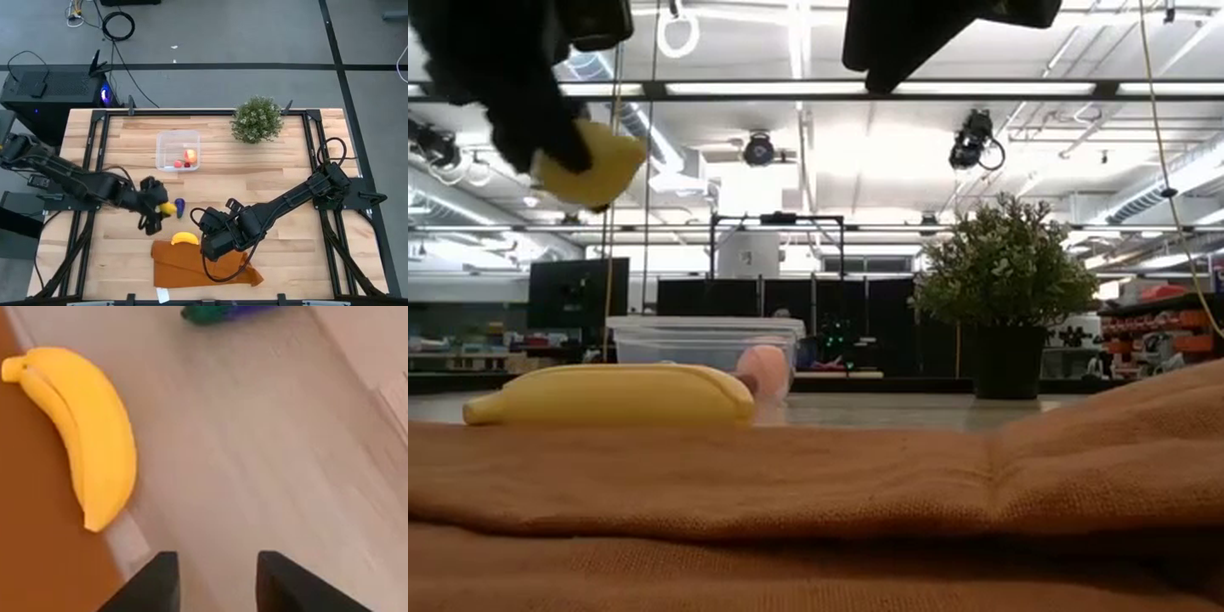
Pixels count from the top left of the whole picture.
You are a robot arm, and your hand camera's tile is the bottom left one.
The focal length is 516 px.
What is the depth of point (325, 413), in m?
0.269
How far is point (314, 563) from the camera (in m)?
0.258
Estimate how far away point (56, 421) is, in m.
0.248
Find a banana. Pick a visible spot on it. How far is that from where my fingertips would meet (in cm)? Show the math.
Where the fingertips would meet: at (227, 571), depth: about 10.9 cm
Banana: at (80, 432), depth: about 24.4 cm
Ahead = object depth - fingertip depth = 24.4 - 10.9 = 13.5 cm
Right of the fingertips: about -5.6 cm
Down from the fingertips: about -4.2 cm
Total distance = sqrt(ahead^2 + right^2 + down^2) = sqrt(13.5^2 + (-5.6)^2 + (-4.2)^2) = 15.2 cm
